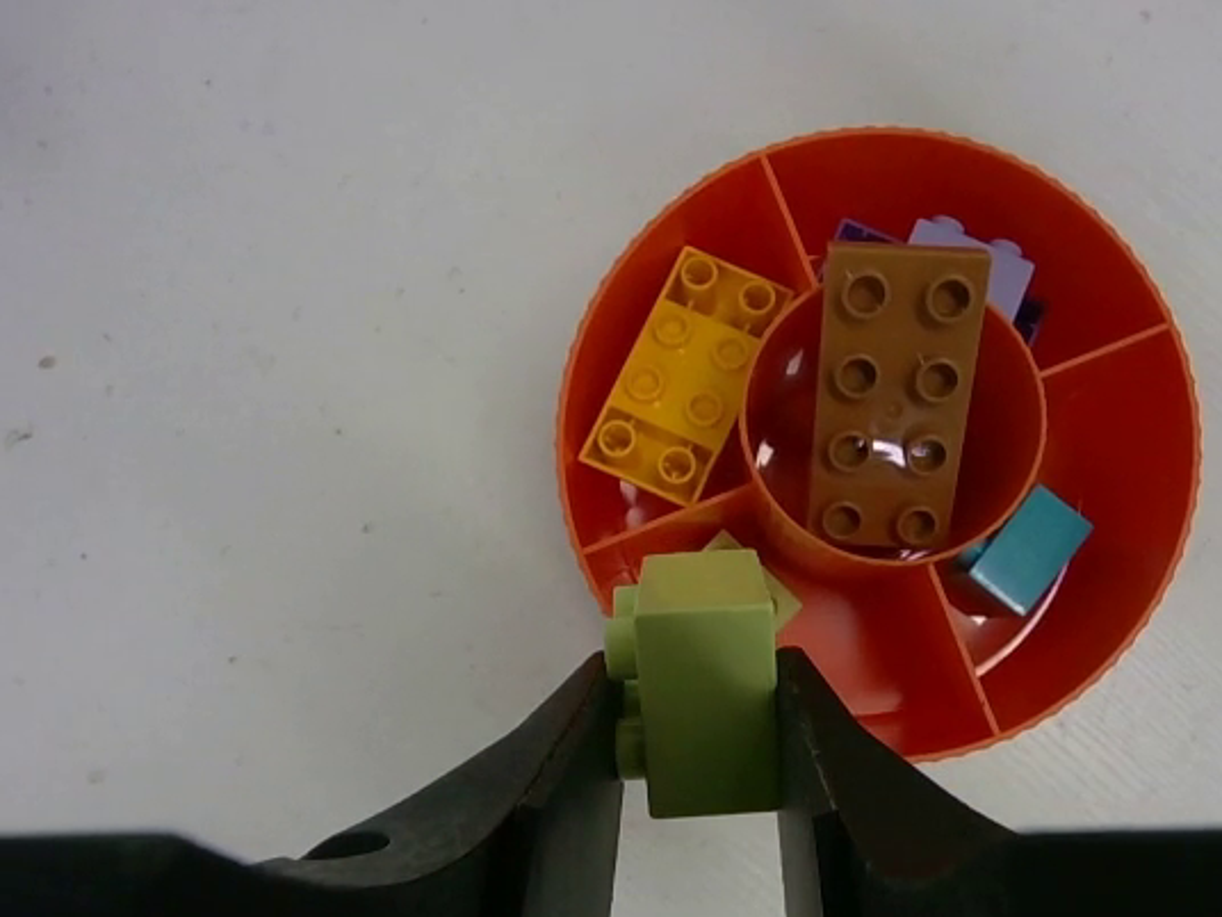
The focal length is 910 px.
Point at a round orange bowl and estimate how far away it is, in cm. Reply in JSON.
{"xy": [1086, 416], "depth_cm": 24.5}
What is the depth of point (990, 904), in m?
0.03
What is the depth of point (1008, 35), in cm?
30.9
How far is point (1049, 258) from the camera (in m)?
0.23
